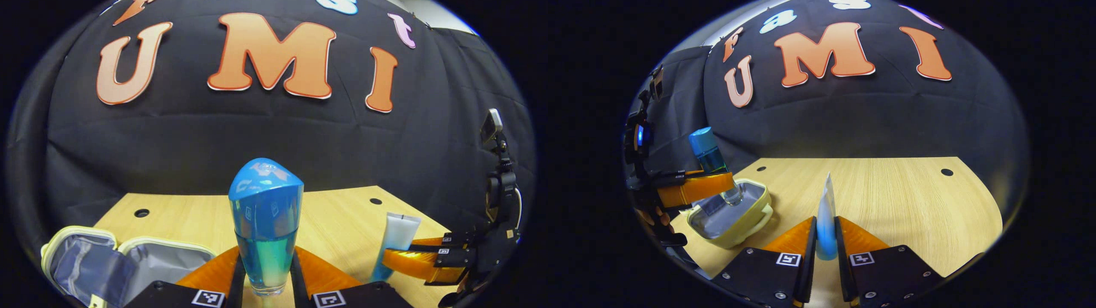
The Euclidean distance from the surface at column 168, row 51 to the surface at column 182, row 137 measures 12.7 inches.
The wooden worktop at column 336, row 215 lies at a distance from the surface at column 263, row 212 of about 19.7 inches.
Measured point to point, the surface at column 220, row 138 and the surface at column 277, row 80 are 10.4 inches apart.
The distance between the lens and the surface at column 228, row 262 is 3.9 inches.
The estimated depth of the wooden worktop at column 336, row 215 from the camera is 19.7 inches.
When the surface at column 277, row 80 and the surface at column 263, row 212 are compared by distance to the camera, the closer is the surface at column 263, row 212.
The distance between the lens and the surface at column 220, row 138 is 20.7 inches.
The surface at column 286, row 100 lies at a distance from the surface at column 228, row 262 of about 20.0 inches.
